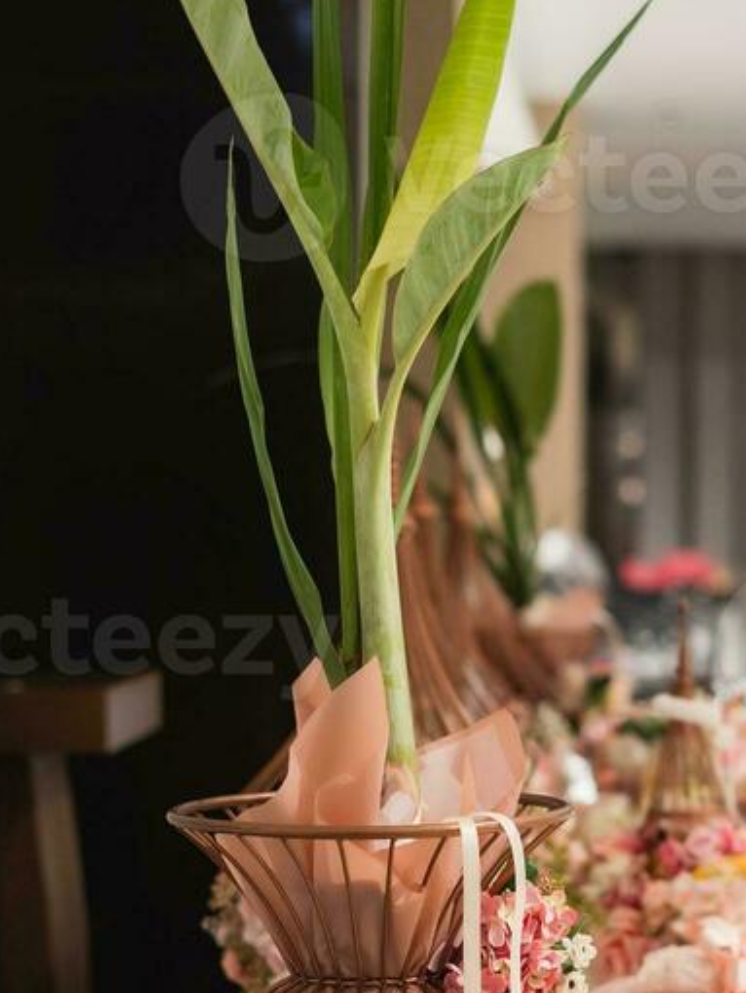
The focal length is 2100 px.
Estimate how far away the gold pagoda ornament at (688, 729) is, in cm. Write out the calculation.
Opposite edges: (682, 612), (726, 815)
Physical size ≈ 20.9 cm
Apparent size = √((726 - 682)² + (815 - 612)²) = 208 px
Distance from the camera = focal length · physical size / apparent size = 2100 · 20.9 / 208 = 211.0 cm
